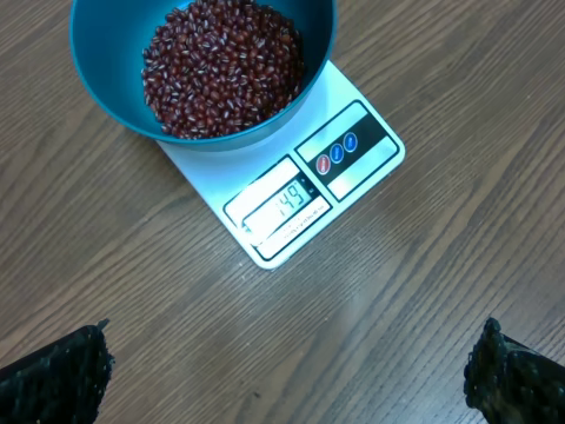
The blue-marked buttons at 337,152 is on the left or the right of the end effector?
Right.

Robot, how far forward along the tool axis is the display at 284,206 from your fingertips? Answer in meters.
0.199 m.

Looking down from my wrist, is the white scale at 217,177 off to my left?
Yes.

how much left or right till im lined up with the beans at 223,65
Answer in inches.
Left 2.0 in.

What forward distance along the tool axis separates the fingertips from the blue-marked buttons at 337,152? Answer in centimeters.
22.5 cm.

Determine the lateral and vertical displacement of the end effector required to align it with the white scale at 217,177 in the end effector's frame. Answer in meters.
Left 0.061 m and down 0.034 m.

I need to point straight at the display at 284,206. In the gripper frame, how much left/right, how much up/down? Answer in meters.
Left 0.008 m and down 0.055 m.

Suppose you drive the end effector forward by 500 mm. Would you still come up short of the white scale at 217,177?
No.

